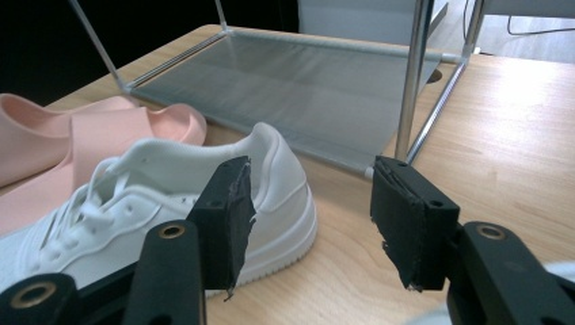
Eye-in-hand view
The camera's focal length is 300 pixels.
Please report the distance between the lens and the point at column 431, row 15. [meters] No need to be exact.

Its depth is about 0.17m.

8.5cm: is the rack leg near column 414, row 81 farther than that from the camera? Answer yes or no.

yes

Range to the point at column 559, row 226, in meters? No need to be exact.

Somewhere near 0.22m.

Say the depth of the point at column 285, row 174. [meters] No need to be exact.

The point at column 285, row 174 sits about 0.19m away.

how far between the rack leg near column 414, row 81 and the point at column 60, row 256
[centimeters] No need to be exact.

Close to 26cm.

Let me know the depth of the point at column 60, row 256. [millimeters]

The camera is 184mm from the point at column 60, row 256.

